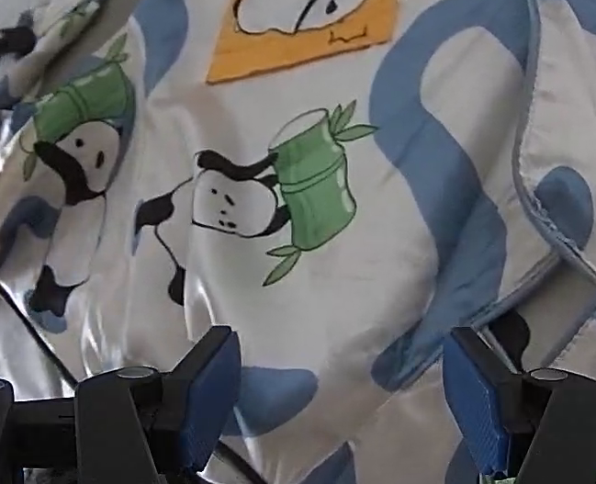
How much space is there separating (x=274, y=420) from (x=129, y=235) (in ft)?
0.397

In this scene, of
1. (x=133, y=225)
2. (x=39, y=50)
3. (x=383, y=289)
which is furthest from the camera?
(x=39, y=50)

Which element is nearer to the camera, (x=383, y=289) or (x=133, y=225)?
(x=383, y=289)

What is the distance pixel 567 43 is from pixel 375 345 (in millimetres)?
109

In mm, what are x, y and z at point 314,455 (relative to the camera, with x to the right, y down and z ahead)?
(4, 62, 194)

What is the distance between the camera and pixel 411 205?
20.7 cm

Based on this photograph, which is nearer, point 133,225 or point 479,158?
point 479,158

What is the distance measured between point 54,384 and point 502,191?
8.05 inches

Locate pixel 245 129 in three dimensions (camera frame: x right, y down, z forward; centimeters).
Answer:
(-2.1, -4.4, 26.9)

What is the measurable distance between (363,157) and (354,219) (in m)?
0.023

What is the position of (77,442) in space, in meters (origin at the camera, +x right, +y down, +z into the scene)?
(-0.027, 0.024, 0.079)

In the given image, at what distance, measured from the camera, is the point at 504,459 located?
0.299 feet

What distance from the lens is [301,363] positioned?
8.16 inches

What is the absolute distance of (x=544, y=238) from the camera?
17.5cm

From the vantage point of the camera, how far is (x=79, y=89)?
1.162 feet

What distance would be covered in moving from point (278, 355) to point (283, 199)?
5.7 cm

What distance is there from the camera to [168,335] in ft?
0.820

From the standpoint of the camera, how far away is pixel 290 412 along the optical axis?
0.203m

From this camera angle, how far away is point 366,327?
0.199 meters

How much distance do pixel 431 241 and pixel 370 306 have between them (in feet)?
0.086

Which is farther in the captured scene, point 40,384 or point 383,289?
point 40,384

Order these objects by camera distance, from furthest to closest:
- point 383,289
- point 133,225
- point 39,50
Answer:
point 39,50, point 133,225, point 383,289

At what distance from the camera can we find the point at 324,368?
20.2 centimetres
